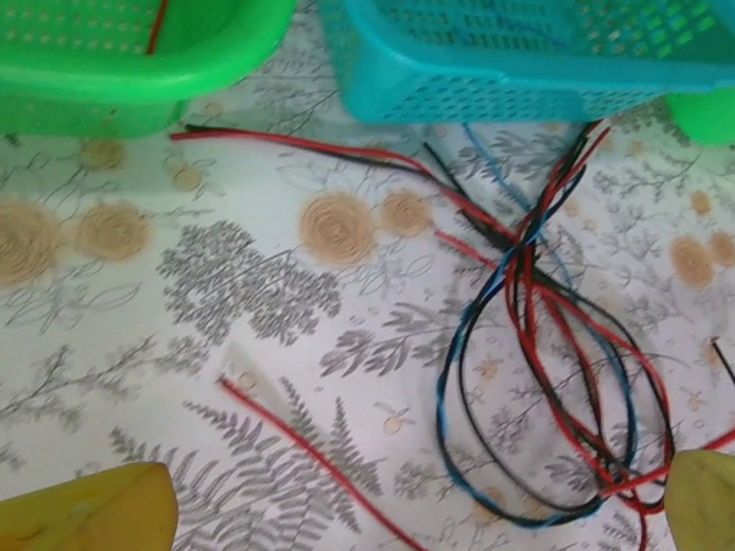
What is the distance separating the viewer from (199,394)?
9.94 inches

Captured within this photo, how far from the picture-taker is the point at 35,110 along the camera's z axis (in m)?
0.224

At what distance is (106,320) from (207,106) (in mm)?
121

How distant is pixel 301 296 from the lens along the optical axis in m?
0.281

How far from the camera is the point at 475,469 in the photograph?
11.12 inches

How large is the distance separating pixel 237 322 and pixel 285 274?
33 mm

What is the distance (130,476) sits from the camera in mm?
87

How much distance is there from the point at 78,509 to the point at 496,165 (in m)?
0.314

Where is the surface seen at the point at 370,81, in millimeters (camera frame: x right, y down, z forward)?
(2, -92, 268)

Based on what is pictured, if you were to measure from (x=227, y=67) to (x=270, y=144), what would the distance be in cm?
10.6

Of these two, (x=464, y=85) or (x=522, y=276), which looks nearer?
(x=464, y=85)

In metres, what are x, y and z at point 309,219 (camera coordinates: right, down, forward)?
(-0.030, -0.029, 0.296)

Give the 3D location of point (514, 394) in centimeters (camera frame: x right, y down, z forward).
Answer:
(8.1, 6.5, 30.4)

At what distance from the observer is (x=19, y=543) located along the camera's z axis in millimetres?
75

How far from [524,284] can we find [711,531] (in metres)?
0.250

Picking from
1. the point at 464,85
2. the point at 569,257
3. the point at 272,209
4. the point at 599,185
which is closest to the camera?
the point at 464,85

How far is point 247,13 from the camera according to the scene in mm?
207

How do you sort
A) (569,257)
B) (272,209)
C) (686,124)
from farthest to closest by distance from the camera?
(686,124)
(569,257)
(272,209)

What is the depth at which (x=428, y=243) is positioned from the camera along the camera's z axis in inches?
12.43

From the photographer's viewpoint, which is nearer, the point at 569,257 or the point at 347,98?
the point at 347,98

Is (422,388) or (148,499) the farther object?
(422,388)

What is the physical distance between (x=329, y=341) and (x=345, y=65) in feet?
0.451

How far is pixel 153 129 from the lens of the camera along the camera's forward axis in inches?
10.45
